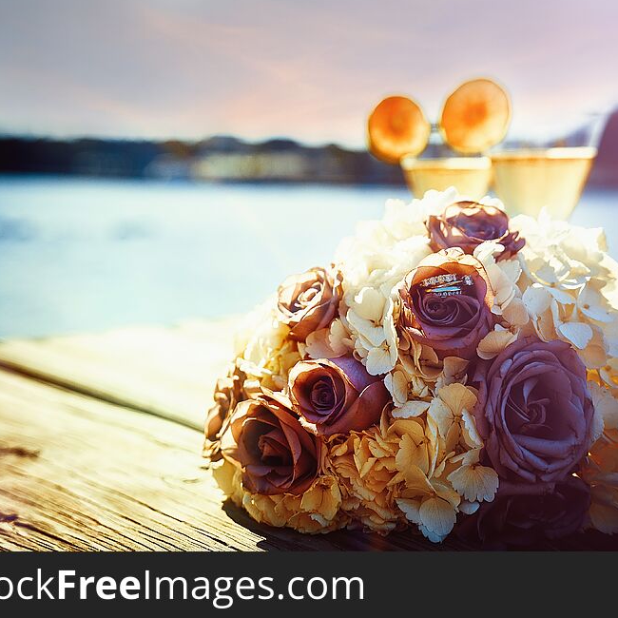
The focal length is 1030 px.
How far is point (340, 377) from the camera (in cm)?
52.7
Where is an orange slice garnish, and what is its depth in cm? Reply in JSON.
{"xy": [475, 116], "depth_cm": 70.5}
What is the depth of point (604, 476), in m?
0.530
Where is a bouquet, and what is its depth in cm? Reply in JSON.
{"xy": [452, 387], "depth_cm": 51.8}
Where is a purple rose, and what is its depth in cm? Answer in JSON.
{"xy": [534, 411], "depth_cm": 51.7}
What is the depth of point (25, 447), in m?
0.644
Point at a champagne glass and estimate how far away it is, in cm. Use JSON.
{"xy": [547, 170], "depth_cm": 74.0}
